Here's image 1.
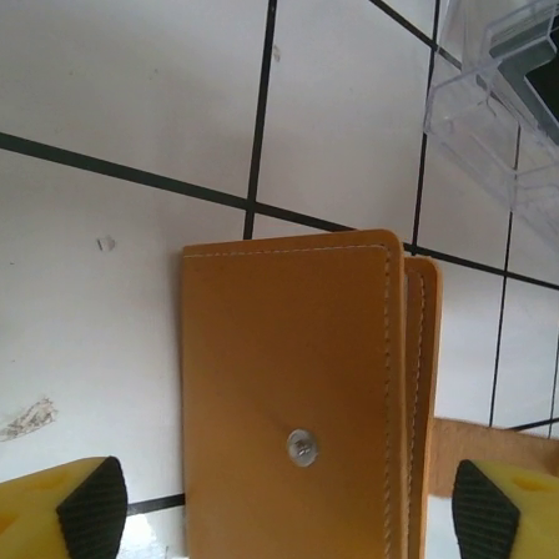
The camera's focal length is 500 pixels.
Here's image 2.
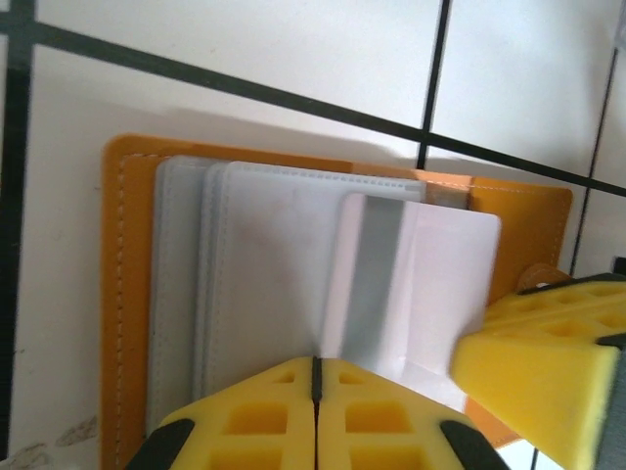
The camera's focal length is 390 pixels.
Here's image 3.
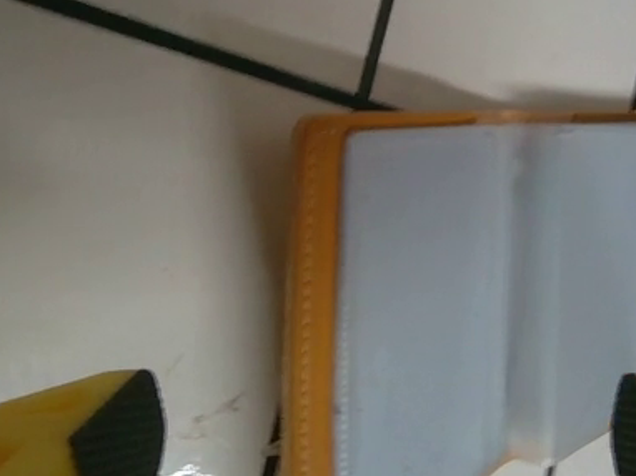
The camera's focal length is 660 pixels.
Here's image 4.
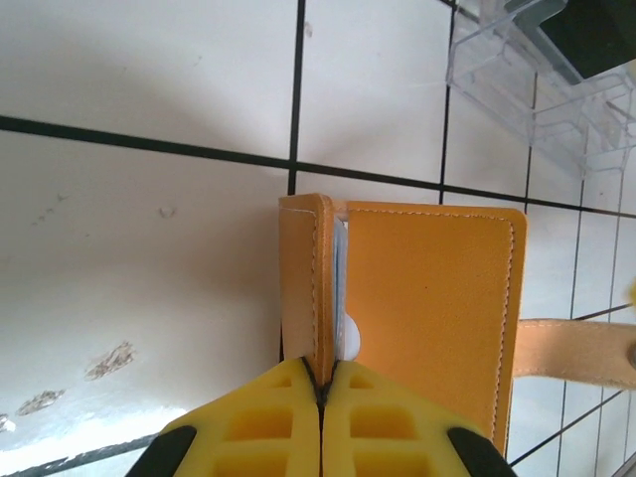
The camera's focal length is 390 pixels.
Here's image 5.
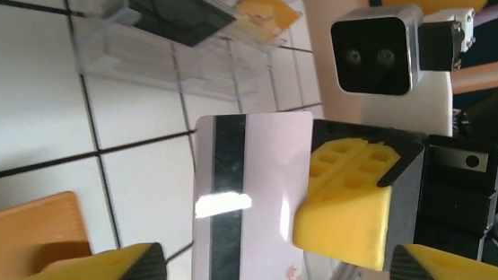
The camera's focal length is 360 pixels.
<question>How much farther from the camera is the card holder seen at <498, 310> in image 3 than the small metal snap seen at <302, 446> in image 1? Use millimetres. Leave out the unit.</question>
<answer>54</answer>
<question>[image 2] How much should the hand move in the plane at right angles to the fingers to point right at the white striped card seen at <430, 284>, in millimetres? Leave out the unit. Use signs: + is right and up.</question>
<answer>[32, 12]</answer>
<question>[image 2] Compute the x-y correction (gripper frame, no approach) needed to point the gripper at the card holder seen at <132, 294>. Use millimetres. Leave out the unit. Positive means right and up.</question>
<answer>[-39, 26]</answer>
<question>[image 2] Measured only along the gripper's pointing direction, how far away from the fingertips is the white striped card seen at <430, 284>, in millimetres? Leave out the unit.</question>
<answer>22</answer>
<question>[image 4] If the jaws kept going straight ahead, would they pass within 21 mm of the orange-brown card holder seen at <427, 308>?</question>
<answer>No</answer>
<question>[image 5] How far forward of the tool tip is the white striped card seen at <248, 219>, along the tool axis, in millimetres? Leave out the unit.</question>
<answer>21</answer>
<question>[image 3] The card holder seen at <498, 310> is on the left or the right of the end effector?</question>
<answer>right</answer>
